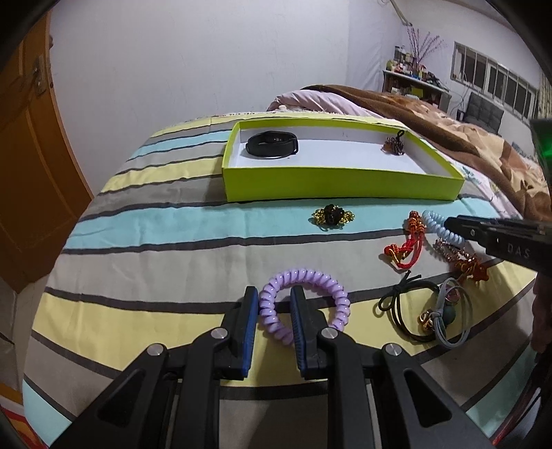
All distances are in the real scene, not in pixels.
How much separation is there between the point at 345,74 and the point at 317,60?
0.360 meters

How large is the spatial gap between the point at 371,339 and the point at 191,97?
1300 millimetres

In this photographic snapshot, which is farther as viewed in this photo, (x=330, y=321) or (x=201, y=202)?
(x=201, y=202)

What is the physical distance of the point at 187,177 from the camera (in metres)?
0.225

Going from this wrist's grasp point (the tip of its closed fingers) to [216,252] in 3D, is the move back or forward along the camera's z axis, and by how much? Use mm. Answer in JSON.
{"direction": "forward", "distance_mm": 20}

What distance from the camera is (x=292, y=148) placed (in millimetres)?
241

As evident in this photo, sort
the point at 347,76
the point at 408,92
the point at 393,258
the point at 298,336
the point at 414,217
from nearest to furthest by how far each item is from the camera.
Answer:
the point at 298,336, the point at 393,258, the point at 414,217, the point at 347,76, the point at 408,92

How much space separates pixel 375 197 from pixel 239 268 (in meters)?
0.148

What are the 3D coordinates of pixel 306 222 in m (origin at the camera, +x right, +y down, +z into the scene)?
(0.027, -0.012, 0.170)

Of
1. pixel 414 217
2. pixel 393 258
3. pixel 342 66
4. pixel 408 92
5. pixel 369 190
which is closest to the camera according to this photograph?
pixel 393 258

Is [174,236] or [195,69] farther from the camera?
[195,69]

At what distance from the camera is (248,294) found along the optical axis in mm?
111

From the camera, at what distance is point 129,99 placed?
74.0 centimetres

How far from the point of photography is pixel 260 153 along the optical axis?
0.241 meters

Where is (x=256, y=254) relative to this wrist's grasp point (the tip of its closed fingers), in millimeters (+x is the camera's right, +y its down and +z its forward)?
(-11, -23, 18)

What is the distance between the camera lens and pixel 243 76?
101.1 cm

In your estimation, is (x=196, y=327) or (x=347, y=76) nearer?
(x=196, y=327)

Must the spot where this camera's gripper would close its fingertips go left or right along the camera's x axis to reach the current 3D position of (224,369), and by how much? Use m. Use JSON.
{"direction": "left", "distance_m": 0.018}

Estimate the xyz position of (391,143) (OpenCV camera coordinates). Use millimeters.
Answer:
(177, -140, 261)

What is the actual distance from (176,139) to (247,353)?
0.367 m

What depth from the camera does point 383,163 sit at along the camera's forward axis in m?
0.241

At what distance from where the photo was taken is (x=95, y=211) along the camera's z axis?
19.0cm

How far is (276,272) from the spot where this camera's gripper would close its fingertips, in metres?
0.015

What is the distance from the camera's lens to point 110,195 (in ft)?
0.692

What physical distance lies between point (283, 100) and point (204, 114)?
661mm

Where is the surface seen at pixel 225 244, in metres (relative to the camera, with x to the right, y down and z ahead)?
(-0.036, 0.005, 0.156)

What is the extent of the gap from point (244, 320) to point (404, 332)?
0.317 ft
